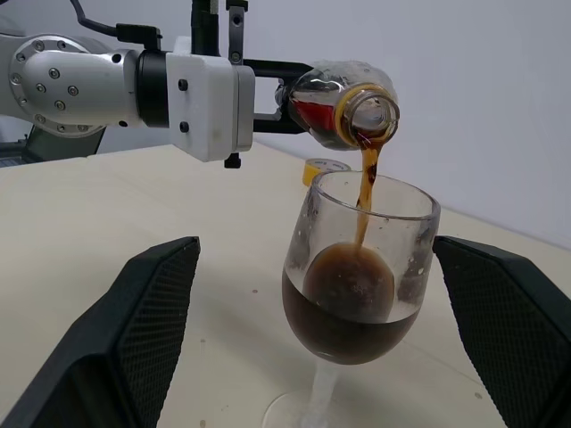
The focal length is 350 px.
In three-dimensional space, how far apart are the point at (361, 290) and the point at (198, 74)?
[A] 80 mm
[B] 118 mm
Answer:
B
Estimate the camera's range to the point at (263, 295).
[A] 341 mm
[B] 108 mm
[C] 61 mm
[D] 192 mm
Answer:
A
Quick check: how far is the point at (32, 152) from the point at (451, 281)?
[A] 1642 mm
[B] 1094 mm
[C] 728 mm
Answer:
B
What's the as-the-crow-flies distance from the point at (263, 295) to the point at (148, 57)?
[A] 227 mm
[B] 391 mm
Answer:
A
